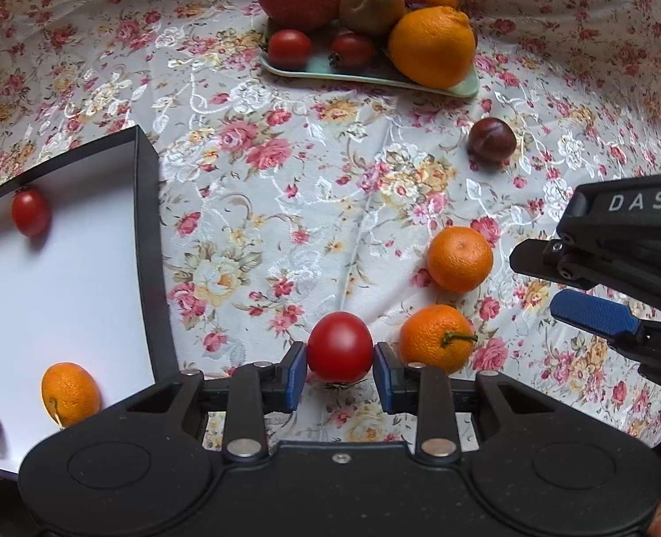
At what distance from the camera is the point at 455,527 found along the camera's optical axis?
1.49 inches

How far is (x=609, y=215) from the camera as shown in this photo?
0.211ft

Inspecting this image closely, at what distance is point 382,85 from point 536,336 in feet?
0.744

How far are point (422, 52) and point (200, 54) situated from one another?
185 mm

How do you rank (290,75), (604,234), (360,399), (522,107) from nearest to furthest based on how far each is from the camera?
(604,234), (360,399), (290,75), (522,107)

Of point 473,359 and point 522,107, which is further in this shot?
point 522,107

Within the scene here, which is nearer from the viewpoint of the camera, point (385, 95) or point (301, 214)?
point (301, 214)

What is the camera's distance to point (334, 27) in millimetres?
237

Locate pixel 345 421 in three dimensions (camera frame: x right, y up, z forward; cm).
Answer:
(0.9, -9.1, 18.2)

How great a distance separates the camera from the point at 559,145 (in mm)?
242

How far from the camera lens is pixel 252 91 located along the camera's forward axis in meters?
0.223

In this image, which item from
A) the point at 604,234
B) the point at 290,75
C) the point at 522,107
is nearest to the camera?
the point at 604,234

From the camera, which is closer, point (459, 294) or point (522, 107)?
point (459, 294)

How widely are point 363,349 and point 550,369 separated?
0.167 metres

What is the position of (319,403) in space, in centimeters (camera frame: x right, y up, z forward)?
(-0.7, -7.9, 18.3)

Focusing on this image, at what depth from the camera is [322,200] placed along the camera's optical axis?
20.8 cm

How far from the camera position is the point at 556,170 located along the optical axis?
23.6cm

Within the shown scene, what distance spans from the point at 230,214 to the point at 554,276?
7.14 inches

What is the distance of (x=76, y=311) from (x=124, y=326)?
0.144 feet

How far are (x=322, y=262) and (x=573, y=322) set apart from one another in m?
0.148

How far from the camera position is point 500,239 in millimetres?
215

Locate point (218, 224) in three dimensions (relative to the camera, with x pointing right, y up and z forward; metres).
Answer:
(-0.071, 0.028, 0.199)

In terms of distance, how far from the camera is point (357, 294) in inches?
7.78
